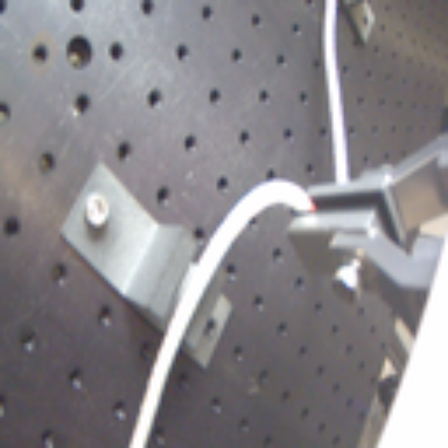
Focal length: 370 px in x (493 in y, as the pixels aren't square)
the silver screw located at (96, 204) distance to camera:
144 millimetres.
